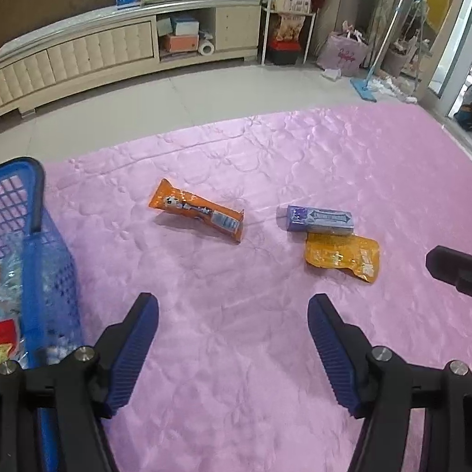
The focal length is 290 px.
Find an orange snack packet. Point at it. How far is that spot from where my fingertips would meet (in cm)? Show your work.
Where the fingertips would meet: pixel (230, 295), depth ~ 13.1 cm
Orange snack packet: pixel (197, 209), depth ~ 30.5 cm
Ahead = object depth - fingertip depth = 30.5 - 13.1 = 17.4 cm
Right of the fingertips ~ -3.6 cm
Down from the fingertips ~ -4.8 cm
Total distance = sqrt(ahead**2 + right**2 + down**2) = sqrt(17.4**2 + (-3.6)**2 + (-4.8)**2) = 18.4 cm
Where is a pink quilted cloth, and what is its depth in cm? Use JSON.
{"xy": [227, 282], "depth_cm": 28.0}
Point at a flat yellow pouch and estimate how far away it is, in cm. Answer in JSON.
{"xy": [343, 255], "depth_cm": 29.5}
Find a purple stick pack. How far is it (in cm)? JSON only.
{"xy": [319, 218], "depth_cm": 30.9}
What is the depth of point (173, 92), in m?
1.264
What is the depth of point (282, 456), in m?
0.181
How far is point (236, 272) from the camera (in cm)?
28.6
